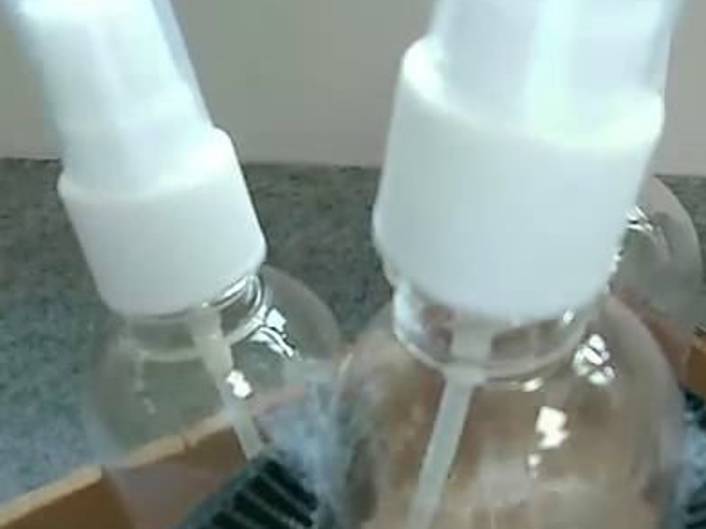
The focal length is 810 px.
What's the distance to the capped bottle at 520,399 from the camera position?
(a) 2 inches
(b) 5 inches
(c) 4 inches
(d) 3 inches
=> (c) 4 inches
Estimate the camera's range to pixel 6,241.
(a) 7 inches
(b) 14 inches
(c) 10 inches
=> (b) 14 inches
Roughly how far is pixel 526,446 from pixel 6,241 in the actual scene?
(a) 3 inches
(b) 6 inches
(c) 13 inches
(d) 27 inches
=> (c) 13 inches
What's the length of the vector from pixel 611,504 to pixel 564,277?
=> 1 inch
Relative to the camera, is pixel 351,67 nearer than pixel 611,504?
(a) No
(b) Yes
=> (a) No
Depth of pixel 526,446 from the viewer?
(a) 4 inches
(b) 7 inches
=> (a) 4 inches
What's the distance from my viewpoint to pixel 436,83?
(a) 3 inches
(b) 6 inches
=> (a) 3 inches
